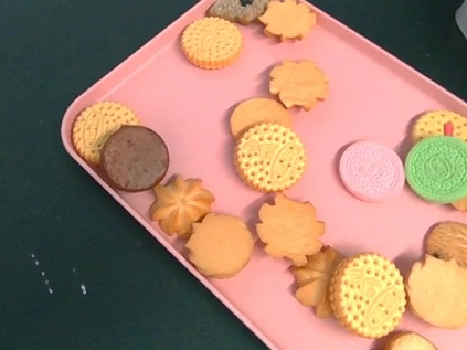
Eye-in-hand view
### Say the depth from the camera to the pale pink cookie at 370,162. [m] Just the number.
0.324

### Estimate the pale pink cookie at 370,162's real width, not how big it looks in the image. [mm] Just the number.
43

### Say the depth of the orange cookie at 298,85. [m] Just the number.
0.348

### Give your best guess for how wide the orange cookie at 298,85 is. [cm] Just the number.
4.1

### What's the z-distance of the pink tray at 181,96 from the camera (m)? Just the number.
0.360

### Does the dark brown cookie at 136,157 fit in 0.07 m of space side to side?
Yep

